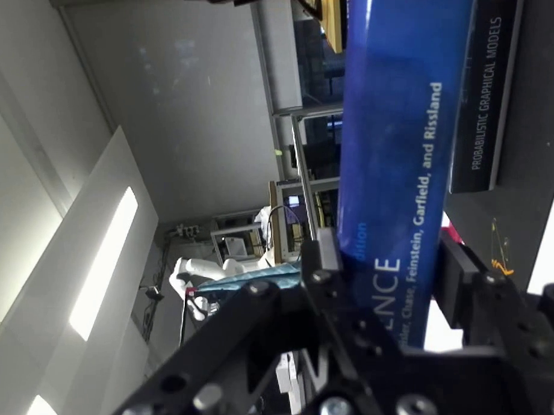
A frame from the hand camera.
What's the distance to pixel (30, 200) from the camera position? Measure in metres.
3.01

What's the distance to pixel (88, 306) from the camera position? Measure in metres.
2.81

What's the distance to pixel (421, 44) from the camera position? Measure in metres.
0.12

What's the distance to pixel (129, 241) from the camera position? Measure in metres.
3.64

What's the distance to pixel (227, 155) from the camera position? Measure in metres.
4.72

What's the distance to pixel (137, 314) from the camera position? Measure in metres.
4.04

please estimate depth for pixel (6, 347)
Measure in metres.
2.06

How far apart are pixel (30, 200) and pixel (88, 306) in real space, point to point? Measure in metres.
0.88

